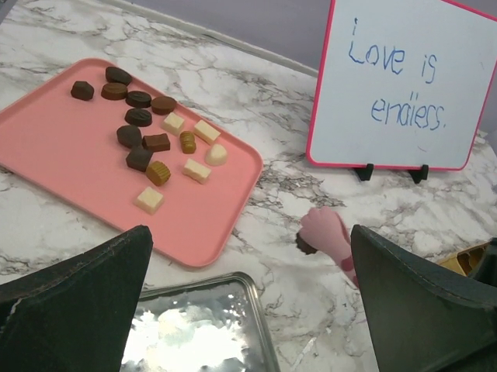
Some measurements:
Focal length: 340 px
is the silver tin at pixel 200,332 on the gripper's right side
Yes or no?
no
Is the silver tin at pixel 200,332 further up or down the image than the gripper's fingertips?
down
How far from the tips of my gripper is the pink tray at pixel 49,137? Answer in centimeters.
about 37.5 centimeters
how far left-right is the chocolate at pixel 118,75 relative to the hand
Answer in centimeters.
20.4 centimeters to the left
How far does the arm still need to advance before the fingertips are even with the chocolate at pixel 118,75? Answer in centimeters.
about 35.9 centimeters
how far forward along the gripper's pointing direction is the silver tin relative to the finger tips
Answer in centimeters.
about 3.3 centimeters
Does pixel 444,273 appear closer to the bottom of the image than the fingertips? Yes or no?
yes
